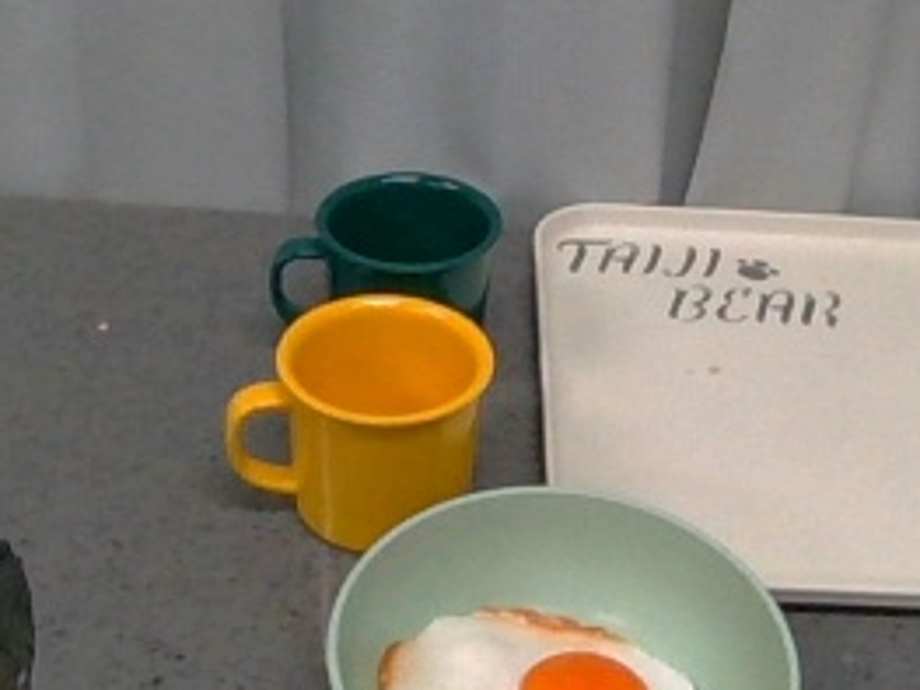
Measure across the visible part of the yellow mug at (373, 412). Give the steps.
True size ≈ 9.1 cm
Opposite edges: (301, 509), (450, 310)
Size in the image = √((450 - 301)² + (509 - 310)²) = 249 px
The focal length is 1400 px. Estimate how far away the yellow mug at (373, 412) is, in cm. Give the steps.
Distance = focal length · true size / size in the image = 1400 · 9.1 / 249 = 51.2 cm
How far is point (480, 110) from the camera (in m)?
0.69
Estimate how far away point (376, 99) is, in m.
0.70
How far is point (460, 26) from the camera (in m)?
0.67
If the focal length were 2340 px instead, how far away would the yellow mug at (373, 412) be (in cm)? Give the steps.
Distance = focal length · true size / size in the image = 2340 · 9.1 / 249 = 85.5 cm
